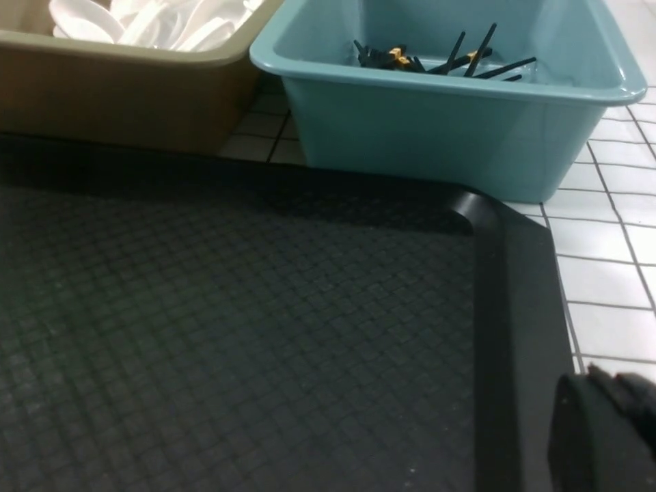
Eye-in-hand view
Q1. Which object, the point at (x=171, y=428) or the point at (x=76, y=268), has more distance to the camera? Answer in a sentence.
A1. The point at (x=76, y=268) is more distant.

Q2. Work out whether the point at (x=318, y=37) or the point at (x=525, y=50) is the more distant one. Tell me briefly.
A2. The point at (x=525, y=50).

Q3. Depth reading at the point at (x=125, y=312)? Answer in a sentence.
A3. I'd say 34 cm.

